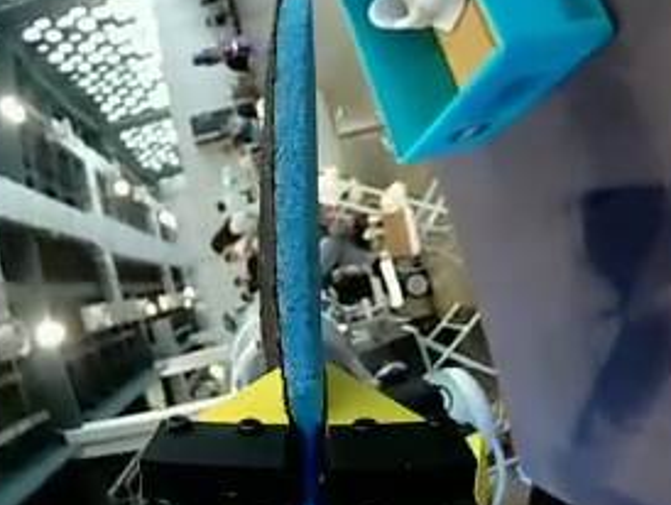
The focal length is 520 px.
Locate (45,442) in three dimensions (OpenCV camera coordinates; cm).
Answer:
(-386.6, 273.7, 591.9)

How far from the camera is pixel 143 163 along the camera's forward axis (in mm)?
7882

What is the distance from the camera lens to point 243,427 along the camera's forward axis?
0.09 metres

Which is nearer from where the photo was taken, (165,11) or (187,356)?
(165,11)

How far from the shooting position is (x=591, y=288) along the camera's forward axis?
1.976 ft

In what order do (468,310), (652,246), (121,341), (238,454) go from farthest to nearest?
(121,341) > (468,310) > (652,246) > (238,454)

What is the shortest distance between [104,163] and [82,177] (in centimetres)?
43.2

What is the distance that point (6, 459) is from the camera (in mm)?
5129

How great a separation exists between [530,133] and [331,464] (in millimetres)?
639

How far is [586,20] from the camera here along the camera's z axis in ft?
1.34

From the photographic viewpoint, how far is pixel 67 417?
20.964 feet

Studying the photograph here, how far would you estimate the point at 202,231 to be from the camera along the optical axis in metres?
7.57

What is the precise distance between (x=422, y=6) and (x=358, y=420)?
0.65 m

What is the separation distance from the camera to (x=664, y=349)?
484 mm

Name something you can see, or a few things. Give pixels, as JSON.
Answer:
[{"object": "insole", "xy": [295, 214]}]

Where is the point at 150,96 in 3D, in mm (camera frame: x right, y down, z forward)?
(-2982, -2452, 7648)

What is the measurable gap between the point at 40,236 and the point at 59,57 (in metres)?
2.82

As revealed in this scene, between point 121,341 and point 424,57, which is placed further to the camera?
point 121,341
